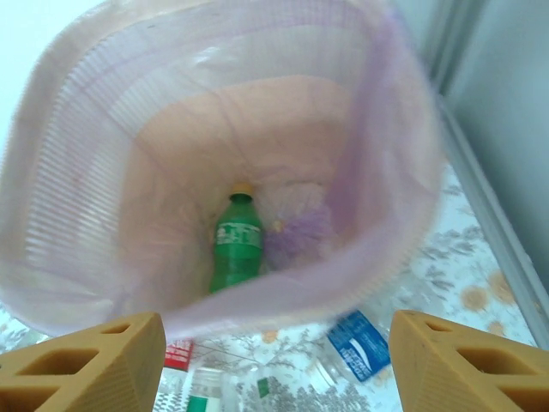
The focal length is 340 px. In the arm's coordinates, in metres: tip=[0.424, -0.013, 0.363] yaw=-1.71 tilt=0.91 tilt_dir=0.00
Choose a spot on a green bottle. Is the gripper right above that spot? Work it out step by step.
Green bottle: at (236, 246)
Spot straight below the gripper: (330, 354)
Offset right in the image ≈ -0.102 m
Offset up in the image ≈ 0.120 m
Image right, in the arm's axes = (cos(yaw), sin(yaw)) = (cos(-1.71), sin(-1.71)) = (-0.139, -0.990)
Image up, in the arm's axes = (-sin(yaw), cos(yaw)) = (0.990, -0.139)
Move = offset right * image right + offset up * image up = -0.102 * (-0.139, -0.990) + 0.120 * (0.990, -0.139) = (0.133, 0.084) m
Goal = tip + move = (0.424, -0.013) + (0.133, 0.084) = (0.557, 0.071) m
Length of the move = sqrt(0.133^2 + 0.084^2) = 0.157 m
Lined up (within 0.02 m)? 0.157 >= 0.02, so no
